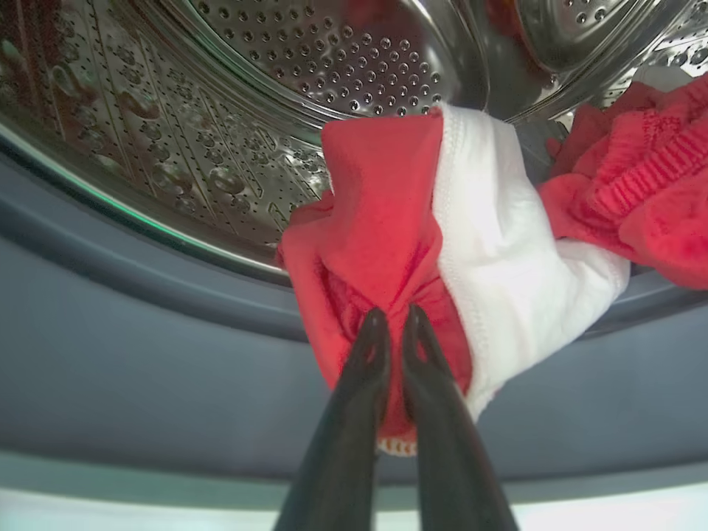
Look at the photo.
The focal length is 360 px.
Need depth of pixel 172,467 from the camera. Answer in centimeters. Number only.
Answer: 11.6
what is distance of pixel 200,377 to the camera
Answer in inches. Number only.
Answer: 5.5
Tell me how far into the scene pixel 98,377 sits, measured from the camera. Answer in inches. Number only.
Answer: 4.9
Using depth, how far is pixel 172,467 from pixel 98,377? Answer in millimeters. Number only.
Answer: 38
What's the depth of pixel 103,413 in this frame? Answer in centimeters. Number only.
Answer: 11.7
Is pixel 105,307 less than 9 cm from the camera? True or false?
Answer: false
